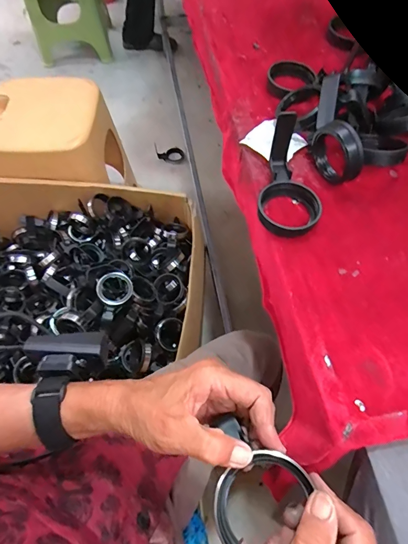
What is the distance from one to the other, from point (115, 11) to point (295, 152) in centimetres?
193.4

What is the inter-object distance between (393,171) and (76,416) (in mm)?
462

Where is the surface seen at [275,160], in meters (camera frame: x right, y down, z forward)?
(0.086, -0.135, 0.441)

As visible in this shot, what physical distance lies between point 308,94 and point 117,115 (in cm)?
140.5

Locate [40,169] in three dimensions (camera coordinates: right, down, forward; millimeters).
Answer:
(-405, -255, 900)

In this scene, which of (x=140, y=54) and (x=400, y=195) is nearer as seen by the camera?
(x=400, y=195)

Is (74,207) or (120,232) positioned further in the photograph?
(74,207)

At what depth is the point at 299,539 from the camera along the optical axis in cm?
21.9

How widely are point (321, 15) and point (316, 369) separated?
67.3 centimetres

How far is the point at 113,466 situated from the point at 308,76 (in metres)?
0.576

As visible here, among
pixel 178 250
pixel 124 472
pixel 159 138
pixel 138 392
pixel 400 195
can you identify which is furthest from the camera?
pixel 159 138

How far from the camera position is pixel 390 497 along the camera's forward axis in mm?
311

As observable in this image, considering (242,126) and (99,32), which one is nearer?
(242,126)

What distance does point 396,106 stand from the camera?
19.19 inches

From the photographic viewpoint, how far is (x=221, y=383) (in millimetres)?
274

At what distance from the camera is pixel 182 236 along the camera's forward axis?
0.931 metres

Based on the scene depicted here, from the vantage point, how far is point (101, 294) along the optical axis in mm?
751

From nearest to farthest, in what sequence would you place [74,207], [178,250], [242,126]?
[242,126], [178,250], [74,207]

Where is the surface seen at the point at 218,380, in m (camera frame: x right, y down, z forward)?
(0.011, 0.082, 0.275)

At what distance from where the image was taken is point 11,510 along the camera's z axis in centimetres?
21.4

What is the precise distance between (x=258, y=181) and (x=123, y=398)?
0.994 ft

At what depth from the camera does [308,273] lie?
39.6cm

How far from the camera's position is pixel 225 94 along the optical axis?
0.564m
